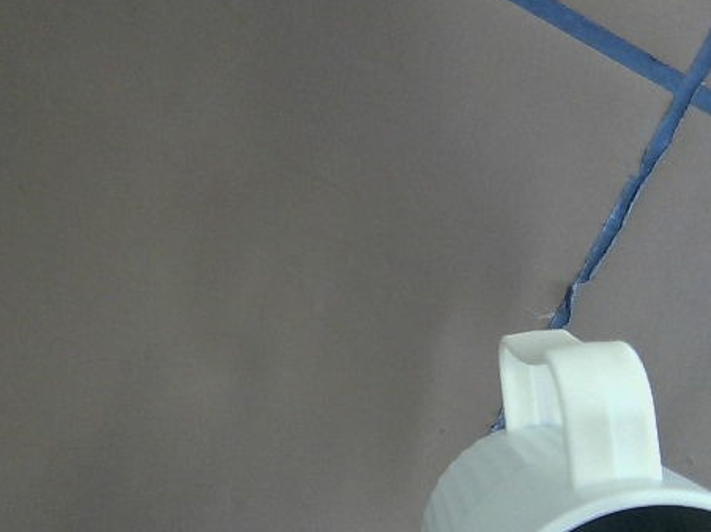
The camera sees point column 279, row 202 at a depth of 13.7 inches.
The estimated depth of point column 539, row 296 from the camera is 14.3 inches.
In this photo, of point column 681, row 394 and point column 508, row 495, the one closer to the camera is point column 508, row 495.
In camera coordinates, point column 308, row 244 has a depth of 13.8 inches.
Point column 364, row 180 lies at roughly 13.7 inches from the camera.
